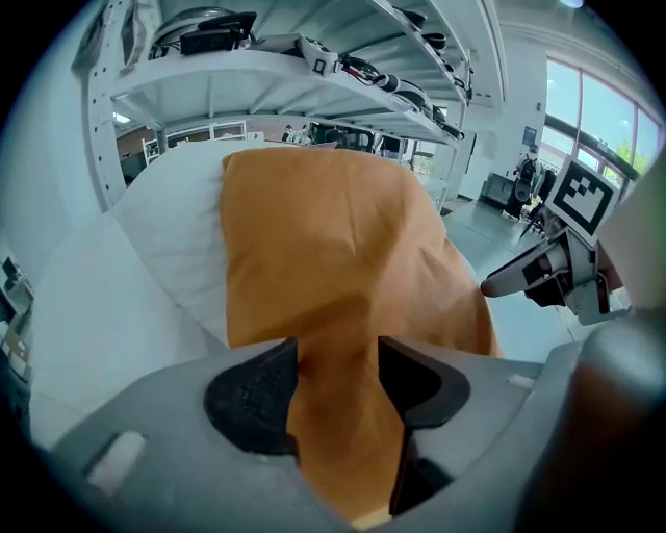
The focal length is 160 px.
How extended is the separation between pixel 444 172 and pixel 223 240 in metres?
4.50

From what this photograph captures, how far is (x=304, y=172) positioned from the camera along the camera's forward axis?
17.1 cm

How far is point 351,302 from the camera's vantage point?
128 mm

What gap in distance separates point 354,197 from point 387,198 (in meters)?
0.04

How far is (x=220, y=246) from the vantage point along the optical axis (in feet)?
0.57

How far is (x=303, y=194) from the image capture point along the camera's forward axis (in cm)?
15.9

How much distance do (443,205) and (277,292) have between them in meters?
3.02

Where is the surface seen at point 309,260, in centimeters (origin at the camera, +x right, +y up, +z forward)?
(-2.4, 0.3, 14.1)

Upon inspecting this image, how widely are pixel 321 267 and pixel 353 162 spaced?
160 millimetres

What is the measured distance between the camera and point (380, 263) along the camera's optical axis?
144 millimetres

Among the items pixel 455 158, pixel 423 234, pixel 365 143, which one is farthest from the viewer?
pixel 365 143

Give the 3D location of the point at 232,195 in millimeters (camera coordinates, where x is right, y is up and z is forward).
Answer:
(-127, 85, 164)

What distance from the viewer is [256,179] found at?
0.17 metres

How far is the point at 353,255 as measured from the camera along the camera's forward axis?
0.15 m

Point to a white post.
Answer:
(98, 156)

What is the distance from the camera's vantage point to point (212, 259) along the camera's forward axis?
170 millimetres

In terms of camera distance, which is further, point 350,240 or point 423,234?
point 423,234

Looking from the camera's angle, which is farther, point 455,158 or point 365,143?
point 365,143
